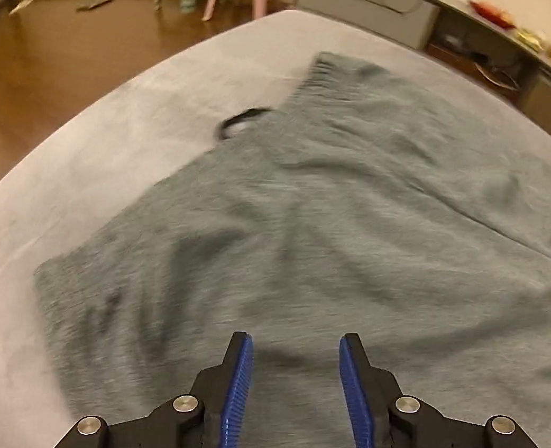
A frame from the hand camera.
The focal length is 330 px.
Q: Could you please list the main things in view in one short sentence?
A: A grey cloth, a pale table, a gripper with two fingers, and part of a brown floor are in view.
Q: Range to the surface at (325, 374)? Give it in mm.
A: Approximately 154 mm.
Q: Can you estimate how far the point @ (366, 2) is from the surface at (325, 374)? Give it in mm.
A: roughly 1459 mm
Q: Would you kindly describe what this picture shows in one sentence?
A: The picture shows the two fingers of a gripper over a rumpled grey cloth spread on a pale table, with a brown floor beyond the table's edge.
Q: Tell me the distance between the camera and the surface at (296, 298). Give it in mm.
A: The surface at (296, 298) sits about 178 mm away.
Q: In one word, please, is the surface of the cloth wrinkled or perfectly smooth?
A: Wrinkled
